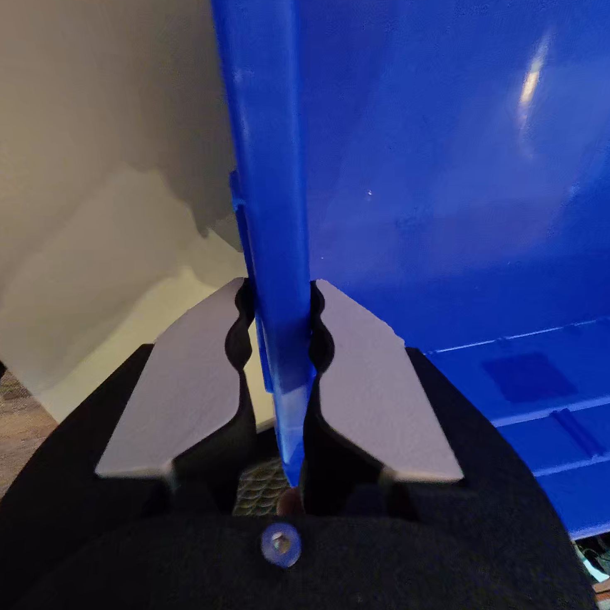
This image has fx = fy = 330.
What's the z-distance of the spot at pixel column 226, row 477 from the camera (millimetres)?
73 millimetres

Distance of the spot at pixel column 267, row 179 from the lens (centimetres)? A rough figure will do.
8 centimetres

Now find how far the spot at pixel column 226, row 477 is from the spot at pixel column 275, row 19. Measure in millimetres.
93 millimetres

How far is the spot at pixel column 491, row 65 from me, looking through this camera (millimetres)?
122 millimetres

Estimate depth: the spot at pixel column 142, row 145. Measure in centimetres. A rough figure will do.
11 centimetres

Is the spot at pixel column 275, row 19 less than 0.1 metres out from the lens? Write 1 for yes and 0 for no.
1

